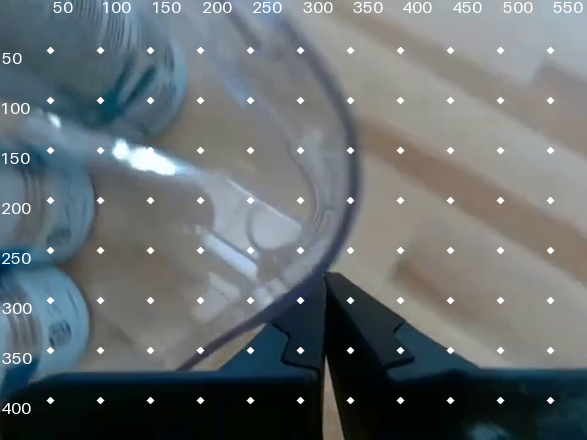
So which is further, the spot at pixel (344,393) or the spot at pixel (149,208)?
the spot at pixel (149,208)
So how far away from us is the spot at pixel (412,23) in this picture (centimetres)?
approximately 17 centimeters
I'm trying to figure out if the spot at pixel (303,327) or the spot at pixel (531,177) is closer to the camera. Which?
the spot at pixel (303,327)
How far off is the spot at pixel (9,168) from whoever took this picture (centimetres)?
approximately 15 centimeters
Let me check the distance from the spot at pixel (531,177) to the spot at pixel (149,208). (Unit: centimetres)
approximately 17 centimeters
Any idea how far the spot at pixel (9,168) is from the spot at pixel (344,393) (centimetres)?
approximately 15 centimeters
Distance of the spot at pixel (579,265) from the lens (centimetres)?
approximately 16 centimeters
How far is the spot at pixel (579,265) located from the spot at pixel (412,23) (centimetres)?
approximately 12 centimeters
